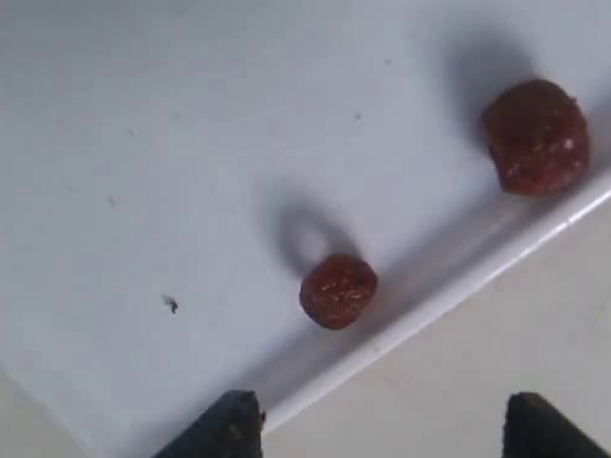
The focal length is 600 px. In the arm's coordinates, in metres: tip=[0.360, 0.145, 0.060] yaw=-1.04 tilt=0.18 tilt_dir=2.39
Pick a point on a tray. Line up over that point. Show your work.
Tray: pixel (190, 149)
Going straight down, the gripper lands at: (415, 289)
Offset right in the picture ~ -0.070 m
Offset up in the picture ~ 0.037 m
Picture right, in the arm's axes = (cos(yaw), sin(yaw)) = (cos(-1.04), sin(-1.04)) = (0.506, -0.862)
Picture up, in the arm's axes = (-sin(yaw), cos(yaw)) = (0.862, 0.506)
Move = offset right * picture right + offset up * picture up = -0.070 * (0.506, -0.862) + 0.037 * (0.862, 0.506) = (-0.004, 0.079) m
Target = tip + move = (0.360, 0.145) + (-0.004, 0.079) = (0.356, 0.224) m
Length of the move = sqrt((-0.004)**2 + 0.079**2) = 0.079 m
Lined up before moving (within 0.02 m)? 0.079 >= 0.02, so no
